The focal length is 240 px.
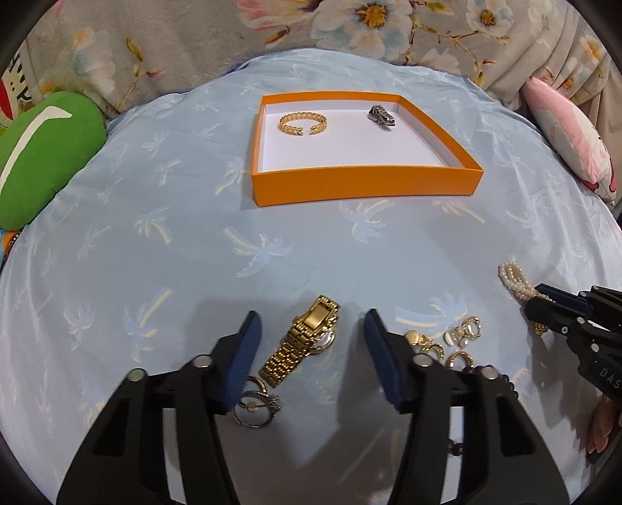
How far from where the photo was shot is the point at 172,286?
139 millimetres

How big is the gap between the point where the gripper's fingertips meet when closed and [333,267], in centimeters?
3.4

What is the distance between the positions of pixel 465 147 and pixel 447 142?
8.4 cm

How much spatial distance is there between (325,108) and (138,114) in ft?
1.187

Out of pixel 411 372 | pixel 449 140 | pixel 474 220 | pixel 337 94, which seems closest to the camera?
pixel 411 372

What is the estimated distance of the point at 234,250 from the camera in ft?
0.514

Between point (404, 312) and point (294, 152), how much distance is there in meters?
0.187

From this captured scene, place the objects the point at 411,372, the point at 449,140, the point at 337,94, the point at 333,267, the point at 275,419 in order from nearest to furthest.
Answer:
the point at 411,372
the point at 275,419
the point at 333,267
the point at 449,140
the point at 337,94

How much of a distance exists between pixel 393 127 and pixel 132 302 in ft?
1.124

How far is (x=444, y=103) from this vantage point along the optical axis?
327 mm

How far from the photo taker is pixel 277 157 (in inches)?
8.88

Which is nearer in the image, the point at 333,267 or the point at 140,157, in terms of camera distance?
the point at 333,267

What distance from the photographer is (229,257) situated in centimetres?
15.3

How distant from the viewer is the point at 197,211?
0.181 metres

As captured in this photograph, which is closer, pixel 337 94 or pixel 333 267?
pixel 333 267

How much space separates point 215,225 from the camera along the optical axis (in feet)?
0.560

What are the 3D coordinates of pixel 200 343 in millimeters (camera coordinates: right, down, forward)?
(-62, 52, 117)

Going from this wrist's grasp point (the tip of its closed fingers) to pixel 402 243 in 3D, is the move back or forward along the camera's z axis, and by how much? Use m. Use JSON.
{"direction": "forward", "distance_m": 0.029}

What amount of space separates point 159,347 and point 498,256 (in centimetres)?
25.1

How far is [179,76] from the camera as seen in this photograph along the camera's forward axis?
1.102ft

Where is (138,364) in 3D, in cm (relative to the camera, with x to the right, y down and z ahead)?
(-10.5, 6.8, 10.5)

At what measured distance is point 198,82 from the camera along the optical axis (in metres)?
0.366

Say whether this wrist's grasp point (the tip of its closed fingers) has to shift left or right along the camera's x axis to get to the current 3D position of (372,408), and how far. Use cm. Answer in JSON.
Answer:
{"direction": "right", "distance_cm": 3.1}

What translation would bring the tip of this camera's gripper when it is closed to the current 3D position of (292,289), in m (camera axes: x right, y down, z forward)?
(-0.010, -0.013, 0.009)

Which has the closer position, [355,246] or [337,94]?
[355,246]

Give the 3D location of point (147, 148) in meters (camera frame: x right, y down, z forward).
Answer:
(-0.229, -0.145, 0.256)

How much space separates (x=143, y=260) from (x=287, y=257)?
114 mm
